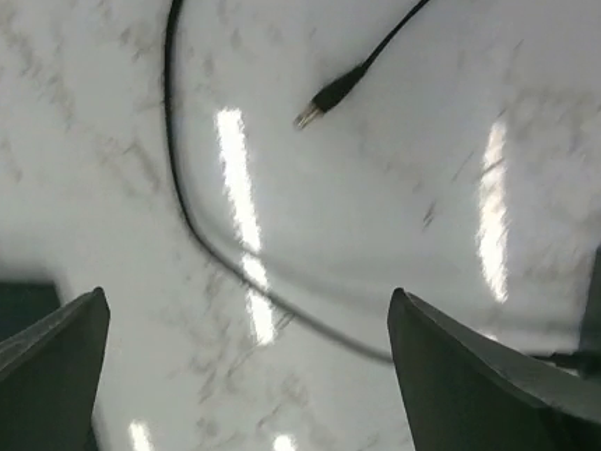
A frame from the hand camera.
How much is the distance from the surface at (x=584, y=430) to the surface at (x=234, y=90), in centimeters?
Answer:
About 19.3 centimeters, straight-line.
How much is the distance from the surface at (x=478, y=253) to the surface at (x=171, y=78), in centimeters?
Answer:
About 15.0 centimeters, straight-line.
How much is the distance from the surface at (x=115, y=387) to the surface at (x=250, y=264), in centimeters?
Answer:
About 12.2 centimeters, straight-line.
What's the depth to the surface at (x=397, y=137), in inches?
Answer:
The depth is 8.8 inches.
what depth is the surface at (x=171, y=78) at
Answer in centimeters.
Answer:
I'd estimate 23.4 centimeters.
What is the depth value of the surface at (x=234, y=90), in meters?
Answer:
0.230 meters or so.
